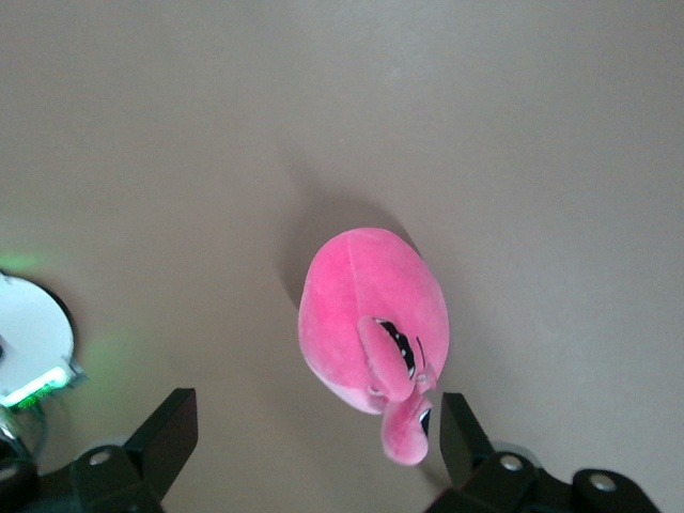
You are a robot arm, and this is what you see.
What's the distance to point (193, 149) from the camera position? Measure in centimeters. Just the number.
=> 45
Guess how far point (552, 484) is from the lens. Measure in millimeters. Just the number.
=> 104
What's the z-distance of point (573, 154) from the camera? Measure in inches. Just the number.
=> 15
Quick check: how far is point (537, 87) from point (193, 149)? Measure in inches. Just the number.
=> 14
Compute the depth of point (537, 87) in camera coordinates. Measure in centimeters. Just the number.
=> 38
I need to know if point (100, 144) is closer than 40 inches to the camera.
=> Yes.
